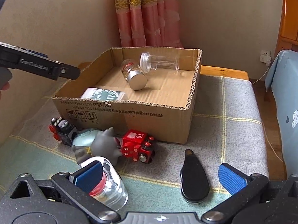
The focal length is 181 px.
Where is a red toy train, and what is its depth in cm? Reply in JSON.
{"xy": [138, 145], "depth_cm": 25.4}
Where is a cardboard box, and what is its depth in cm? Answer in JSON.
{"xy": [157, 117], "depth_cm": 26.5}
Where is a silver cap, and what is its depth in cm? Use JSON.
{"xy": [134, 74], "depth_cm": 36.4}
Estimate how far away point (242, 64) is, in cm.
130.5
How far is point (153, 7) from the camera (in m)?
0.715
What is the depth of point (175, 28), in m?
0.995
